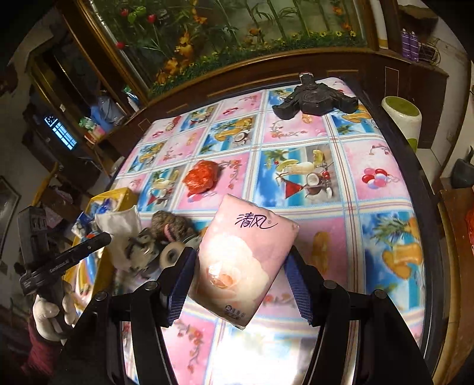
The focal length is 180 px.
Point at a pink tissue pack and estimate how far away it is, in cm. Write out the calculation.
Pixel: (244, 258)
Edge pixels: (200, 242), (274, 278)
Apparent size = sqrt((274 - 200)**2 + (278 - 242)**2) = 82 px
Physical size ~ 5.1 cm
Depth = focal length * physical size / apparent size = 180 * 5.1 / 82 = 11.2 cm
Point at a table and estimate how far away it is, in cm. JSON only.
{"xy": [382, 189], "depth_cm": 19.8}
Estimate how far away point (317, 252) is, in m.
0.198
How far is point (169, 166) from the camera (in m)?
0.429
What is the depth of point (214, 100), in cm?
58.1
